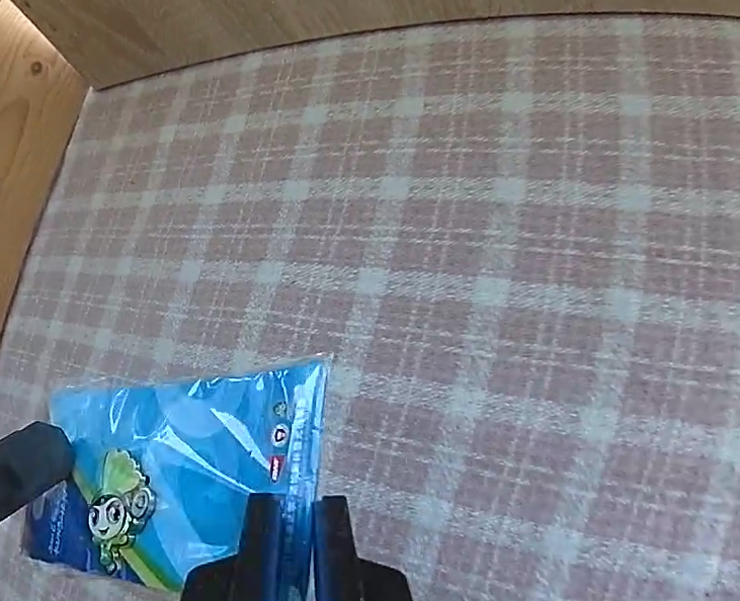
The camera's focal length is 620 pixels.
Q1. camera to the point at x=479, y=247 distance pls
A1. 21 cm, roughly.

Q2. what is distance between the point at x=533, y=226 and the point at x=385, y=491
A2. I'd say 10 cm.

Q3. Find the distance between the point at x=479, y=247 and the point at x=81, y=535.
A3. My estimate is 16 cm.

Q4. Hey, which is nearer the camera, the point at x=209, y=335 or the point at x=385, y=491?
A4. I'd say the point at x=385, y=491.

